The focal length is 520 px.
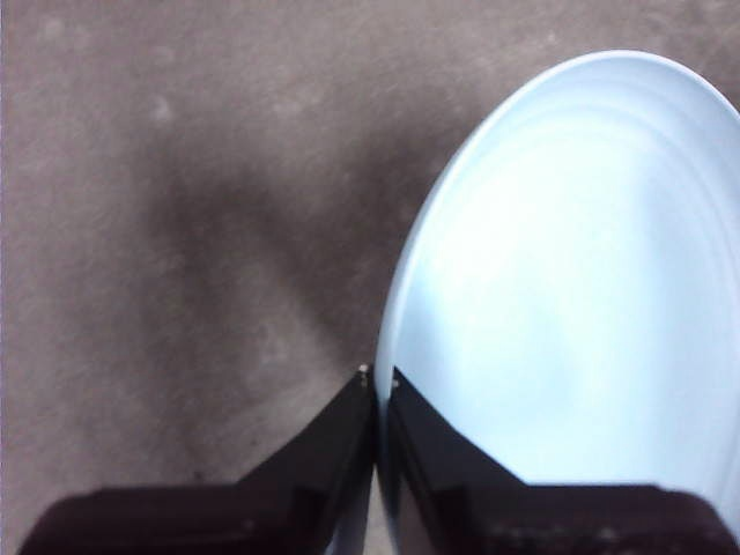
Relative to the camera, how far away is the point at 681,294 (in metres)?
0.204

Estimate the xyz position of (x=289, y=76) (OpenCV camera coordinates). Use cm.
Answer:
(-5.5, -12.5, 32.6)

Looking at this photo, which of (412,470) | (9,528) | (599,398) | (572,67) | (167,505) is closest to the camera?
(167,505)

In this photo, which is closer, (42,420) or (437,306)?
(437,306)

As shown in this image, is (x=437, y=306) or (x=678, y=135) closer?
(x=437, y=306)

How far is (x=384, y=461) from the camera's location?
0.116 metres

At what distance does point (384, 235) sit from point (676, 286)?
15.4 cm

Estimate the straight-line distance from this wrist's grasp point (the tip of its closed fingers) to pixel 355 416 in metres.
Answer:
0.031

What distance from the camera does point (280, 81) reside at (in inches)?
12.75

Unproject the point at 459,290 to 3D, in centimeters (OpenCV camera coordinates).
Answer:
(2.4, 0.4, 15.8)

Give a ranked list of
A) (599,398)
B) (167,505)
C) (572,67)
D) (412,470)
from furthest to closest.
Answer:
(599,398) → (572,67) → (412,470) → (167,505)

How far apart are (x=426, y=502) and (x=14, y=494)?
0.253 meters

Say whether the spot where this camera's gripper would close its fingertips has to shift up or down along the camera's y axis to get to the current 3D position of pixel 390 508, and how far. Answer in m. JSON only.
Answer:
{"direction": "down", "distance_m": 0.022}

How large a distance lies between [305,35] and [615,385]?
275mm

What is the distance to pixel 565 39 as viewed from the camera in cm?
36.5

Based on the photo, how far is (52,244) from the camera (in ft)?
0.912

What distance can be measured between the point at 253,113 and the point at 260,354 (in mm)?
144

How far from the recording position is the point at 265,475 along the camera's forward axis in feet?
0.267

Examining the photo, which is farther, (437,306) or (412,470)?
(437,306)

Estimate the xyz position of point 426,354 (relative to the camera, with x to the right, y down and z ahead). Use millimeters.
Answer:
(14, 22, 151)

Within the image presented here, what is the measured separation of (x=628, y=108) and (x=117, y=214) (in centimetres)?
25.2

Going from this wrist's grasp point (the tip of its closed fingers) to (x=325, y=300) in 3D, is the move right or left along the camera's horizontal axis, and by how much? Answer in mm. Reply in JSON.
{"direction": "left", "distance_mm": 30}

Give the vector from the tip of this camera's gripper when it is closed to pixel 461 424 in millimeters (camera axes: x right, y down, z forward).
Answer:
(25, 18, 26)

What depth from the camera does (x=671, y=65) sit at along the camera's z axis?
0.163 meters

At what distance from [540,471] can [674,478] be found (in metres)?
0.063

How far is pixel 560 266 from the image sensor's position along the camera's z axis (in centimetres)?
17.6

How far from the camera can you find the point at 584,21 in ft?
1.219
